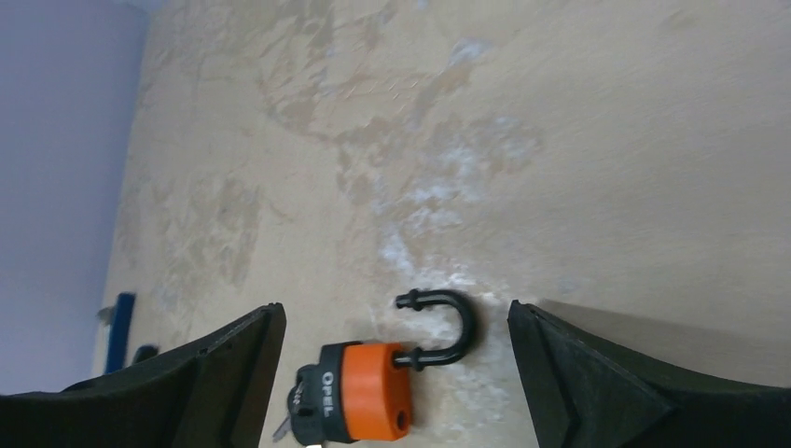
Is the padlock leftward or rightward of the gripper?
left
i need the depth for the padlock
Use mm. Digits only.
185
